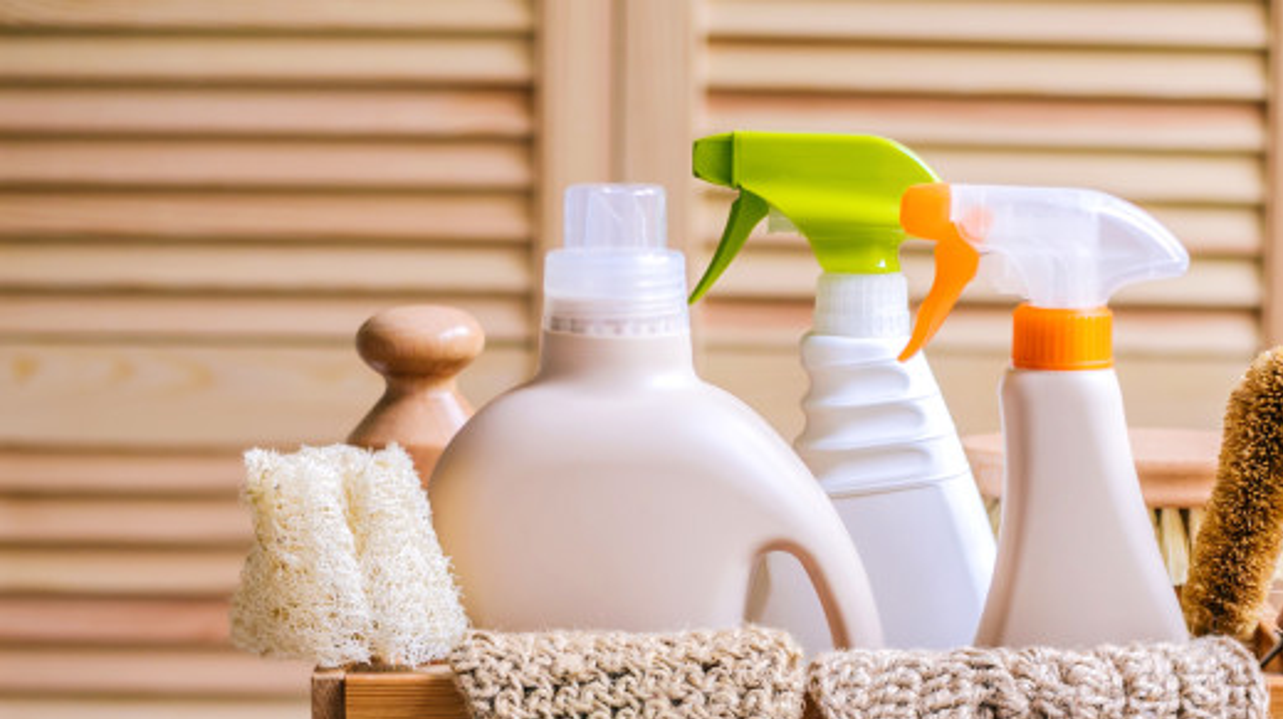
In this picture, how far from the camera is the spray bottle with green trigger at pixel column 861, row 386?
approx. 90.0 centimetres
Say the depth of the white bottle with orange cap at pixel column 1056, row 406.
approx. 85.3 centimetres
Depth reading at the spot at pixel column 1083, row 401?
approx. 85.2 centimetres
Let me know the depth of the spot at pixel column 550, row 426.
approx. 85.2 centimetres
Please tell me the depth of the spot at pixel column 367, row 643 as seen from the camera.
approx. 84.7 centimetres
Could you estimate how far the spot at pixel column 1061, row 636 is from the camera?
approx. 86.3 centimetres
What distance separates the white bottle with orange cap at pixel column 1056, row 406 from the spray bottle with green trigger at pixel column 861, row 386?
approx. 7.6 centimetres
